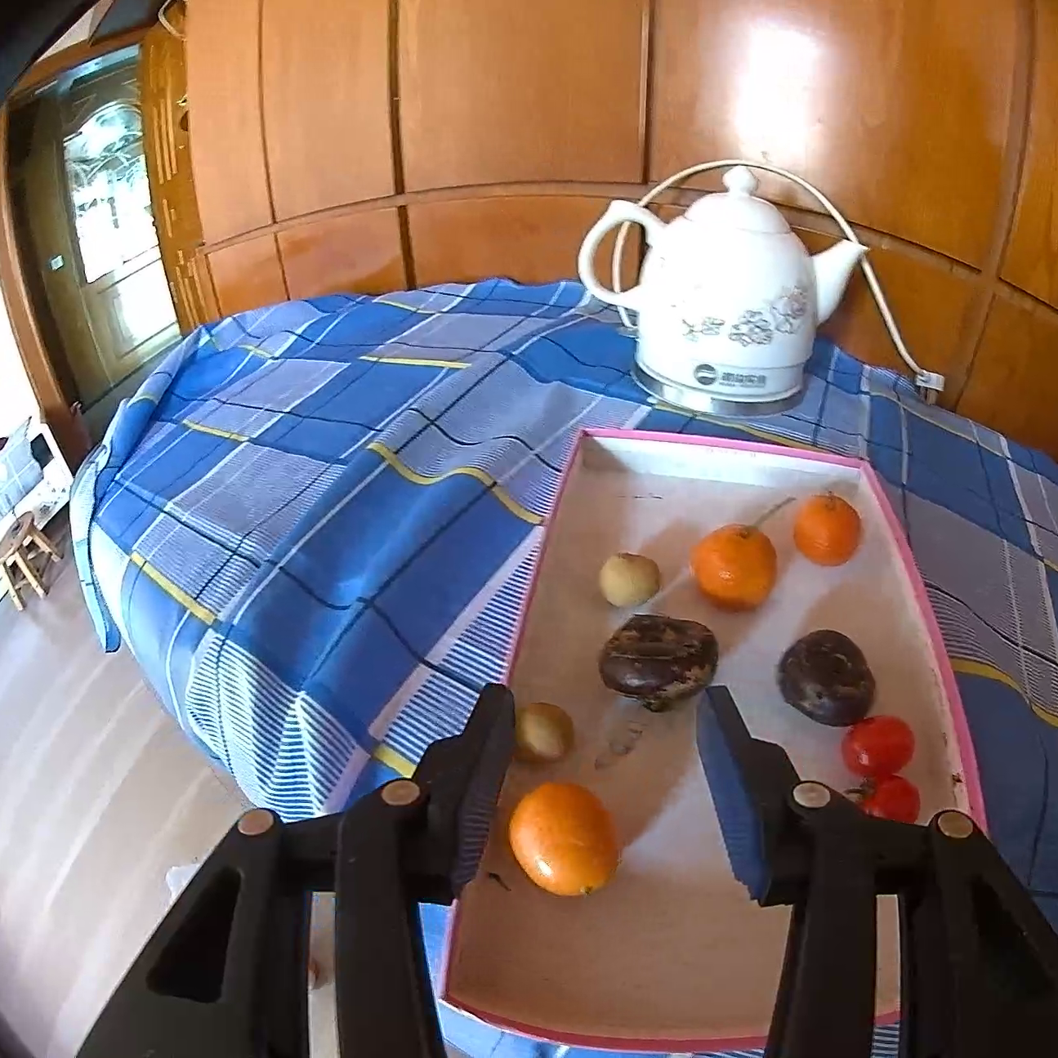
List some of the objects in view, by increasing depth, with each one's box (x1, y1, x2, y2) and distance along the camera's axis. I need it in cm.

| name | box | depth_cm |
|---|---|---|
| orange fruit | [508, 782, 619, 896] | 13.3 |
| red tomato | [859, 775, 920, 823] | 15.1 |
| red tomato | [841, 716, 915, 778] | 16.7 |
| dark brown round object | [599, 614, 718, 711] | 18.0 |
| dark brown round object | [777, 630, 875, 726] | 18.5 |
| orange fruit | [690, 525, 777, 610] | 22.3 |
| orange fruit | [793, 493, 861, 566] | 24.3 |
| white ceramic electric kettle | [578, 166, 867, 415] | 31.7 |

